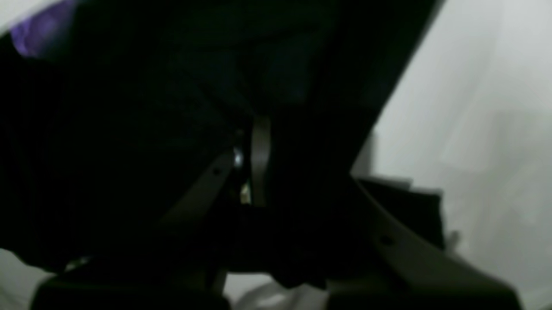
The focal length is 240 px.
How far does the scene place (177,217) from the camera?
0.207 feet

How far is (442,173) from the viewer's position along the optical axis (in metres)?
0.15

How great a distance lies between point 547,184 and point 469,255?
0.07m

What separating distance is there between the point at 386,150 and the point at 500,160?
7.0cm

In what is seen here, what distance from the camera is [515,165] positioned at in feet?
0.47

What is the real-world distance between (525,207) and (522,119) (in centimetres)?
6.0

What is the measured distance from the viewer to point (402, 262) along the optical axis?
0.05m

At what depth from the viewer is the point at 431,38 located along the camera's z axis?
0.13 metres

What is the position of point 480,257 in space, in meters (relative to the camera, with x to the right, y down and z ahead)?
(0.144, 0.072, 0.164)

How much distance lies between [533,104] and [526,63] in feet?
0.08

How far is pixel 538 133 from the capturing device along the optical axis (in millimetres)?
138

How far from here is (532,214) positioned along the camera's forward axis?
0.501ft

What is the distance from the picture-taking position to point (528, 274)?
0.16m

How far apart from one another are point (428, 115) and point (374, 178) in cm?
4.9

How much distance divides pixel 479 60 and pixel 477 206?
0.09 metres

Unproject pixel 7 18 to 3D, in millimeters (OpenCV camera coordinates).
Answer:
(-167, -85, 142)

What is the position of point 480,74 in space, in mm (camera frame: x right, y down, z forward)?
(115, -46, 132)

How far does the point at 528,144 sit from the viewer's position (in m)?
0.14
